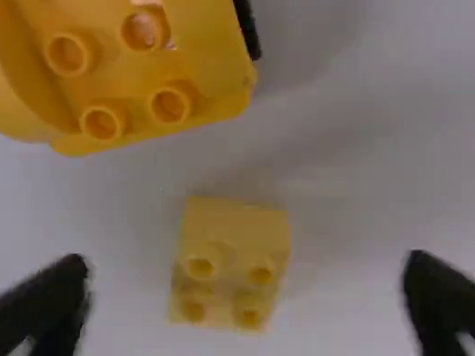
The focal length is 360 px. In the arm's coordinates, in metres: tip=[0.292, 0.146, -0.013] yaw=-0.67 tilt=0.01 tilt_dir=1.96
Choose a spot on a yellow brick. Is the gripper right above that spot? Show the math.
Yellow brick: at (230, 259)
Going straight down, the gripper lands at: (247, 263)
Error right in the picture ≈ -0.005 m
Error up in the picture ≈ 0.001 m
Picture right, in the arm's axes = (cos(yaw), sin(yaw)) = (cos(-0.67), sin(-0.67)) = (0.784, -0.621)
Picture up, in the arm's axes = (-sin(yaw), cos(yaw)) = (0.621, 0.784)
Move = error right * picture right + error up * picture up = -0.005 * (0.784, -0.621) + 0.001 * (0.621, 0.784) = (-0.003, 0.004) m
New position = tip + move = (0.292, 0.146) + (-0.003, 0.004) = (0.289, 0.150) m
Distance to move = sqrt((-0.003)^2 + 0.004^2) = 0.005 m
Lined up (within 0.02 m)? 0.005 < 0.02, so yes
